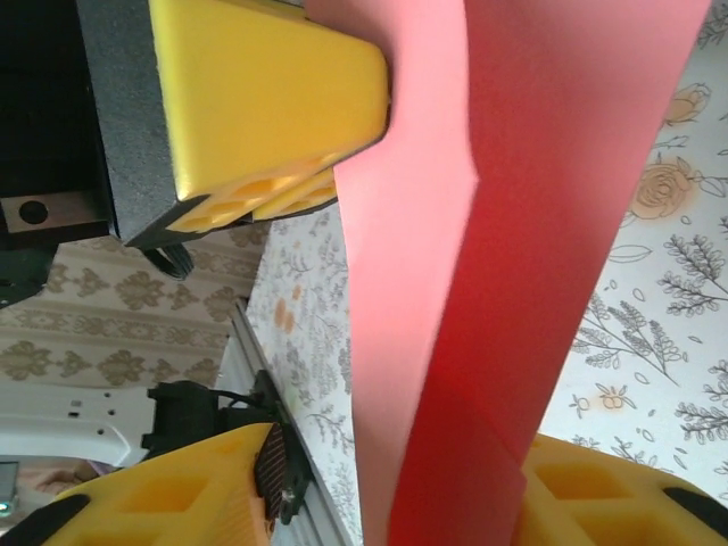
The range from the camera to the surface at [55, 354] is 27.0 inches.
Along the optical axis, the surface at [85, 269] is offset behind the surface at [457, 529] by 23.8 inches.
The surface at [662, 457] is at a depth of 7.1 inches.
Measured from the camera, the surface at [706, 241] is 7.1 inches away.
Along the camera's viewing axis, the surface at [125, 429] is 15.6 inches out.
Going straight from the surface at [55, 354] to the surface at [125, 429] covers 15.7 inches.
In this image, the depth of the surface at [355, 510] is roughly 14.1 inches.
